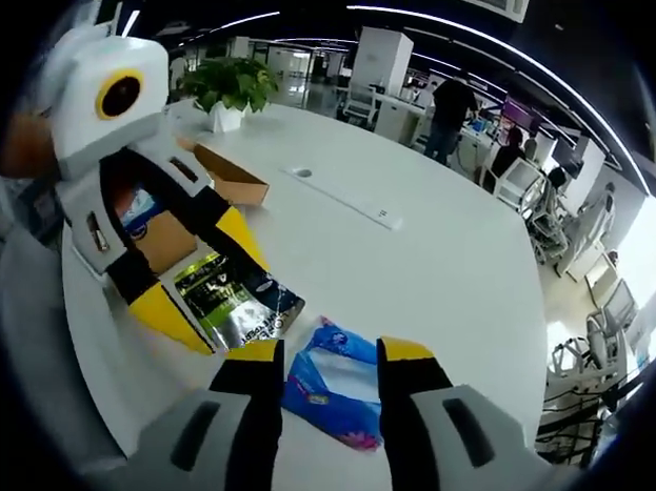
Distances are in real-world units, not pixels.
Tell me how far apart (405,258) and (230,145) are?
1.945 feet

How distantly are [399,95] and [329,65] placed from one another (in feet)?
6.609

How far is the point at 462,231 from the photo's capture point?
0.466m

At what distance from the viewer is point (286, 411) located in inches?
7.03

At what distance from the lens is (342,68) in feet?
14.144

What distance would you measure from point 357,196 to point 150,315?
0.455 m

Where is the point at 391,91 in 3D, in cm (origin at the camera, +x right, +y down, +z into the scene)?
(148.6, -363.1, 417.1)

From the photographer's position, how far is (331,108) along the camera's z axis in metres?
4.070

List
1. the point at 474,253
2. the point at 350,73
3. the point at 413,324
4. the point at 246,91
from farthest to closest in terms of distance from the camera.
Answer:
the point at 350,73, the point at 246,91, the point at 474,253, the point at 413,324

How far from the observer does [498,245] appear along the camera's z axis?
46.2cm

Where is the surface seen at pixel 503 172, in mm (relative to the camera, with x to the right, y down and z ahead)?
(1757, -723, 1613)

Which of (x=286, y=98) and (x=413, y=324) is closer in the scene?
(x=413, y=324)

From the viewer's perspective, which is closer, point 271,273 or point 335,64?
point 271,273

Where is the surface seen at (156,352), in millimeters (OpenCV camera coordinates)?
(-205, 129, 182)

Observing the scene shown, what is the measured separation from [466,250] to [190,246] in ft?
1.724

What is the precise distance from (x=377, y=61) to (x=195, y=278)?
5.705 metres

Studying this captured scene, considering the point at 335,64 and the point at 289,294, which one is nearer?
the point at 289,294

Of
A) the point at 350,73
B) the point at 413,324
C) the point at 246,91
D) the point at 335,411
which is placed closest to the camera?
the point at 335,411

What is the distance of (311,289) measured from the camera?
294 mm

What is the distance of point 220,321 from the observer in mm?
234

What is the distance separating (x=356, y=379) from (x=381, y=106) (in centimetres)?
319.7

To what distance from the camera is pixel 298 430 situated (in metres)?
0.165

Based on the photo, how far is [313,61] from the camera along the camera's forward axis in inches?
173.92
